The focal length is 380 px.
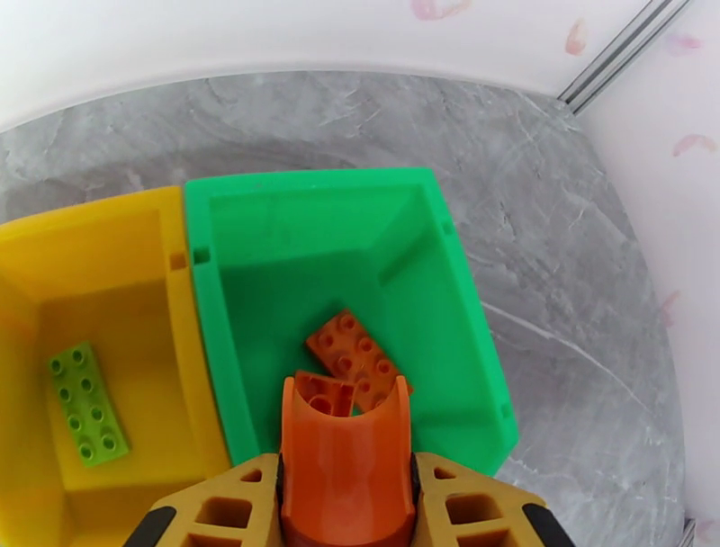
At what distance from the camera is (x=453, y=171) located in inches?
11.68

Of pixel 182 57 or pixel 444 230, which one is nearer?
pixel 444 230

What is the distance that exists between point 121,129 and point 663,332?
610 millimetres

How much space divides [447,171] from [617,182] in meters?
0.345

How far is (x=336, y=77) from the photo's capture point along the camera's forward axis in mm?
295

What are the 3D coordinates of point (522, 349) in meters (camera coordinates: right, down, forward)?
(0.132, 0.049, 0.261)

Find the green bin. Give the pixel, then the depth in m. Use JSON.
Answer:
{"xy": [297, 235], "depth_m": 0.197}

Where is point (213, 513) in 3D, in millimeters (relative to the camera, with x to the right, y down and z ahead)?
(-29, 49, 65)

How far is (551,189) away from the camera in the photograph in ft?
1.105

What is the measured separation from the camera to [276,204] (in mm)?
163

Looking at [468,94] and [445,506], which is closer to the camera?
[445,506]

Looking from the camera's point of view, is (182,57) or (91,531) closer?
(91,531)

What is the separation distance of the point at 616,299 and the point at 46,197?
517 millimetres

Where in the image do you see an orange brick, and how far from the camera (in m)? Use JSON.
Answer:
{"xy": [346, 432], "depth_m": 0.088}

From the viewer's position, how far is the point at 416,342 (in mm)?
207

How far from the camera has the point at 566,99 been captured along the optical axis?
445mm

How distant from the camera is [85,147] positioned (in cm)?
20.9

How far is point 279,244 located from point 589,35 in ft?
1.598

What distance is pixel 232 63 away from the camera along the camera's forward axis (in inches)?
10.81
